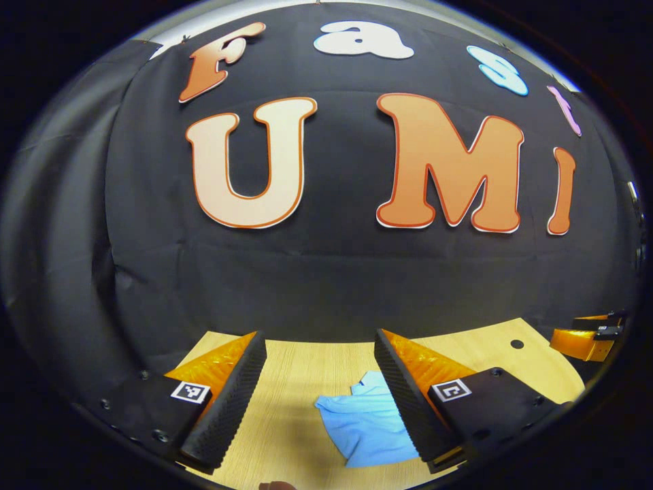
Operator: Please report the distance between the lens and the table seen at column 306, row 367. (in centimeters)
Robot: 48 cm or so.
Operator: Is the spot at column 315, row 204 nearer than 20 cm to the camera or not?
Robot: No.
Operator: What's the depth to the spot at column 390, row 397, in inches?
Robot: Its depth is about 14 in.
